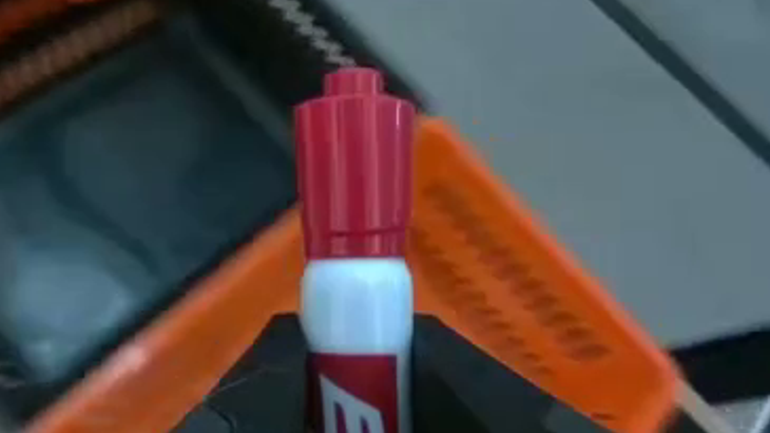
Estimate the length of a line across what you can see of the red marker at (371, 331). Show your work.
True size ≈ 1.5 cm
Opposite edges: (304, 332), (412, 331)
Apparent size = √((412 - 304)² + (332 - 331)²) = 108 px
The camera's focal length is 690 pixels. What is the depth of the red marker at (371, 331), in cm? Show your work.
Distance = focal length · true size / apparent size = 690 · 1.5 / 108 = 9.6 cm
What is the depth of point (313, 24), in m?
0.23
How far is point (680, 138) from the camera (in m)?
1.52
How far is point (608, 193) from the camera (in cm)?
139.9
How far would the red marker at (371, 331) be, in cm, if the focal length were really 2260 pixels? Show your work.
Distance = focal length · true size / apparent size = 2260 · 1.5 / 108 = 31.4 cm
